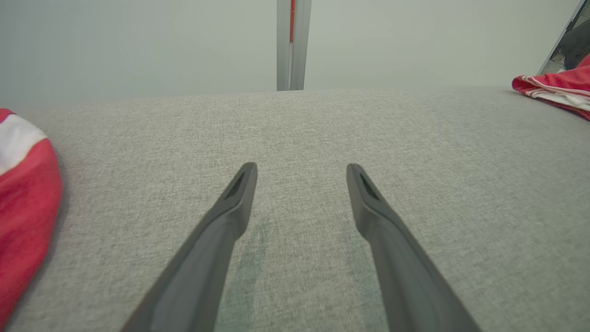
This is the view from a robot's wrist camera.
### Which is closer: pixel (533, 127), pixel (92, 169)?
pixel (92, 169)

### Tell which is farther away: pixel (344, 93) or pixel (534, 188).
pixel (344, 93)

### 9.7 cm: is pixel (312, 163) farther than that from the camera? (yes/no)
Yes

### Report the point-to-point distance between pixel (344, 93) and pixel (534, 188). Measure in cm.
20.4

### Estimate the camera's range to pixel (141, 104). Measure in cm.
24.5

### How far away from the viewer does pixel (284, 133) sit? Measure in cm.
19.7

